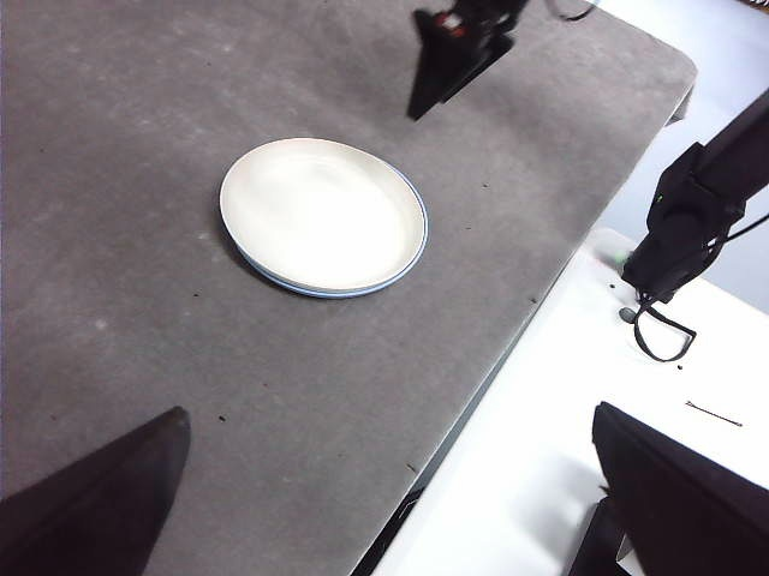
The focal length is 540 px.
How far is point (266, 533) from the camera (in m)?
0.40
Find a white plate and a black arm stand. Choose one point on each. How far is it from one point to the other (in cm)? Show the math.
White plate: at (321, 215), depth ≈ 56.8 cm
Black arm stand: at (691, 217), depth ≈ 50.0 cm
Gap across the image ≈ 34.7 cm
Depth gap = 56.8 − 50.0 = 6.8 cm
Straight-line distance = √(gap across the image² + depth gap²) = √(34.7² + 6.8²) = 35.4 cm
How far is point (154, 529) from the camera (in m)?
0.11
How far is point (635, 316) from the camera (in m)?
0.57
